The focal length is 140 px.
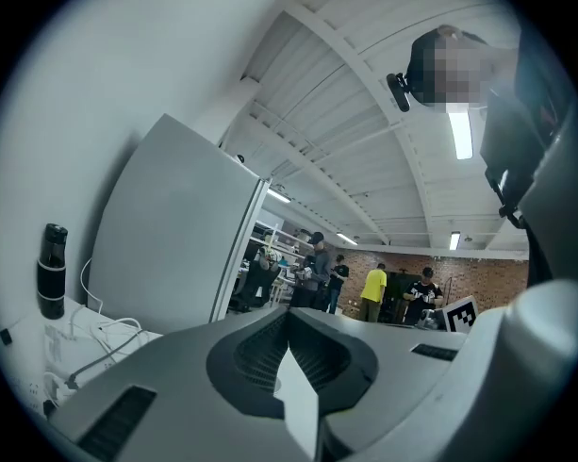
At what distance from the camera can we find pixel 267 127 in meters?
1.943

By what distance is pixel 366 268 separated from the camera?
14.327 ft

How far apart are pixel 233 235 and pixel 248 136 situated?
2389 mm

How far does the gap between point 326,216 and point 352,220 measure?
0.794 m

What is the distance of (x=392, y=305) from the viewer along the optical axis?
3.114 meters

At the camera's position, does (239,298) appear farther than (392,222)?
No

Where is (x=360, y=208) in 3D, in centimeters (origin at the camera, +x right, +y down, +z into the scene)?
(175.0, -54.9, 325.7)

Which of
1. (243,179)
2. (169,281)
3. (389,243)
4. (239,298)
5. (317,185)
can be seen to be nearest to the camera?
(169,281)

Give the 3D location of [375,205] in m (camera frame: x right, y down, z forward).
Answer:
(1.994, -0.606, 2.968)

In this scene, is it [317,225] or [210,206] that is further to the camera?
[317,225]

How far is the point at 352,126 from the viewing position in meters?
1.524

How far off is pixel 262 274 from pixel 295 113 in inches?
91.52

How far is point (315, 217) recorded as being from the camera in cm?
441.1

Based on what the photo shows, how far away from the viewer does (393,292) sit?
10.773ft

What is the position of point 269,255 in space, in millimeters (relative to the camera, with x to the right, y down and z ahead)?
(-285, 360, 2015)

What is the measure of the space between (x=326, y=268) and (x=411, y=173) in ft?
6.662

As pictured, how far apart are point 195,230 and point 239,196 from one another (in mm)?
236

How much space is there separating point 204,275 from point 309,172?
7.832ft

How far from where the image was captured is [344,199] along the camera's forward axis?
113.78 inches

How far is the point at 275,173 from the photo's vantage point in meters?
3.167

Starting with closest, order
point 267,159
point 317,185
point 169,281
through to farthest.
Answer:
point 169,281 < point 267,159 < point 317,185

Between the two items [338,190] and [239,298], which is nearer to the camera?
[239,298]

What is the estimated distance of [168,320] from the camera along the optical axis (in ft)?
1.323
